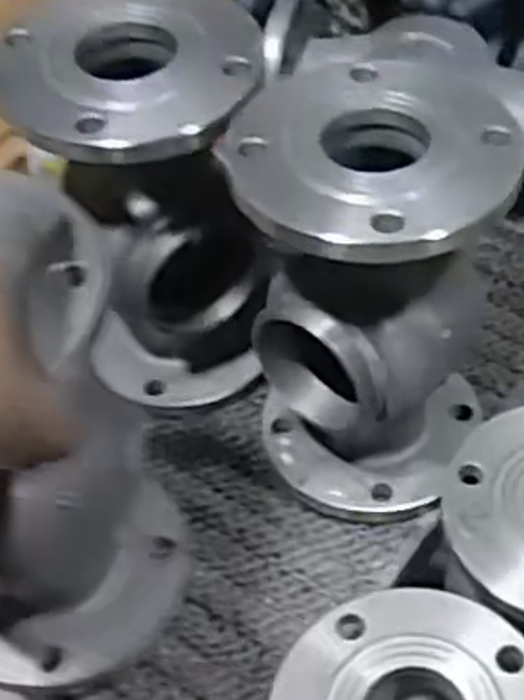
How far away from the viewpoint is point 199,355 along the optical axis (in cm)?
86.0

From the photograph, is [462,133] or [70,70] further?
[70,70]

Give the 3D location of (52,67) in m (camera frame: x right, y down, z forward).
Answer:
(-0.130, -0.175, 0.674)

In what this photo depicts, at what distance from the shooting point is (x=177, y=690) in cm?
68.1

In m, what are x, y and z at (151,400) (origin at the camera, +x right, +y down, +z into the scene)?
(-0.090, 0.042, 0.828)

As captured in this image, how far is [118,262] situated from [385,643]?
1.077 feet

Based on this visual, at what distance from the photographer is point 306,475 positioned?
0.76m

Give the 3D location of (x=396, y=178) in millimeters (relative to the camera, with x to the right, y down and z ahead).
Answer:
(81, -102, 614)

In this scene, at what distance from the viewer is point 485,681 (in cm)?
58.1

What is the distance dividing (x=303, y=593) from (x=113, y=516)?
192 mm

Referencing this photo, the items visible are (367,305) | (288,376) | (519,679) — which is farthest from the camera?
(288,376)

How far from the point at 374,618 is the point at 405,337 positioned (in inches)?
7.22

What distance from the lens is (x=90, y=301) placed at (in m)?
0.48

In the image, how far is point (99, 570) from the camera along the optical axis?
60.7 centimetres

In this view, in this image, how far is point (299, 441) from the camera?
78.2cm

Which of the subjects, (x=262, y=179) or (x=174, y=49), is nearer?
(x=262, y=179)

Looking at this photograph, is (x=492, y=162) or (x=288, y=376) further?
(x=288, y=376)

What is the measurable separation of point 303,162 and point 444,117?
0.09 meters

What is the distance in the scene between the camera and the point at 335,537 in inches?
29.58

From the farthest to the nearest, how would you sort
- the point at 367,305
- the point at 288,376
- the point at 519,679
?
the point at 288,376 > the point at 367,305 > the point at 519,679

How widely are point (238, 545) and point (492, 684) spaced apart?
24.0cm

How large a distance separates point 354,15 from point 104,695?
876mm

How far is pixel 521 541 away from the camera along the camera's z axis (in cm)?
66.2
